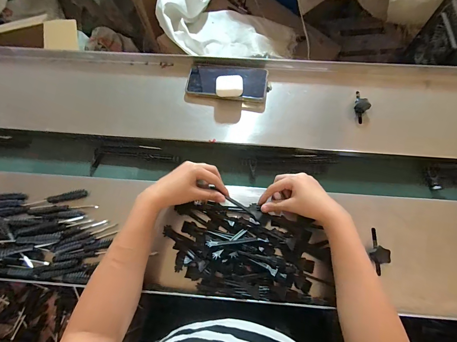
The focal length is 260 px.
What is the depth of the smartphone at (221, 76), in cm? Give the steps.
Opposite edges: (188, 78), (267, 85)
Actual size across the view ≈ 16.1 cm
Size in the image = √((267 - 188)² + (85 - 78)²) = 79 px
Depth = focal length · actual size / size in the image = 260 · 16.1 / 79 = 53.0 cm
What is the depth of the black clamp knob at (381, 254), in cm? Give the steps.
Opposite edges: (371, 227), (379, 276)
Actual size across the view ≈ 7.7 cm
Size in the image = √((379 - 371)² + (276 - 227)²) = 50 px
Depth = focal length · actual size / size in the image = 260 · 7.7 / 50 = 40.0 cm
